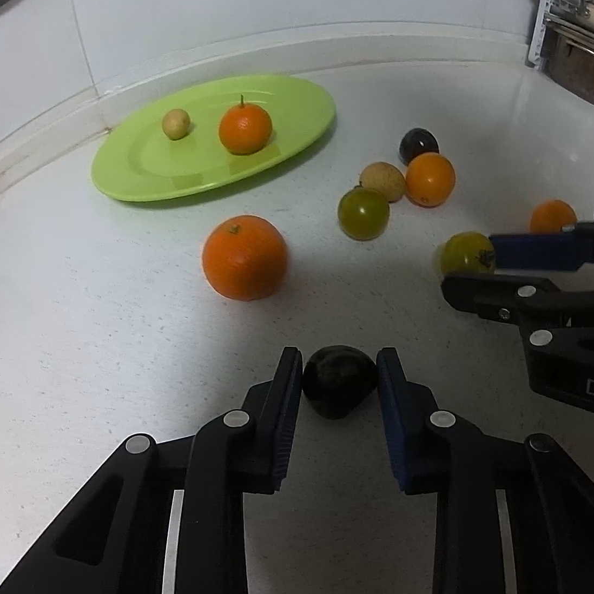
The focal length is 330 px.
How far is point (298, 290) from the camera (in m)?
0.161
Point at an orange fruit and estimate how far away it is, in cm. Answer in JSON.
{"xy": [244, 255], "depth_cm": 13.7}
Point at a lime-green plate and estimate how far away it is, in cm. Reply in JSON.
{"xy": [136, 165], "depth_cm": 22.6}
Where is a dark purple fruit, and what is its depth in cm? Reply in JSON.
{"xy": [341, 375], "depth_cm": 10.7}
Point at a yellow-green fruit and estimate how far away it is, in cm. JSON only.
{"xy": [383, 177], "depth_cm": 18.5}
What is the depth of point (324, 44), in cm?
34.7
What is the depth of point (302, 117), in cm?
25.2
